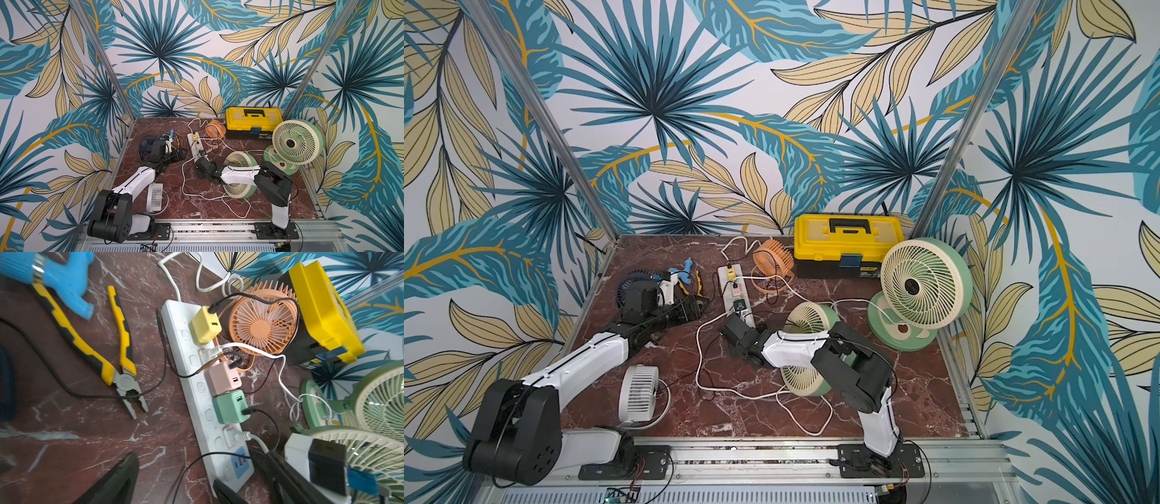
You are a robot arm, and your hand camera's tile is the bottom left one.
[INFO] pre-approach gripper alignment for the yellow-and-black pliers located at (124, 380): Left 9.5 centimetres and up 0.5 centimetres.
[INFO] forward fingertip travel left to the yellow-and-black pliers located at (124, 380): 9.3 centimetres.
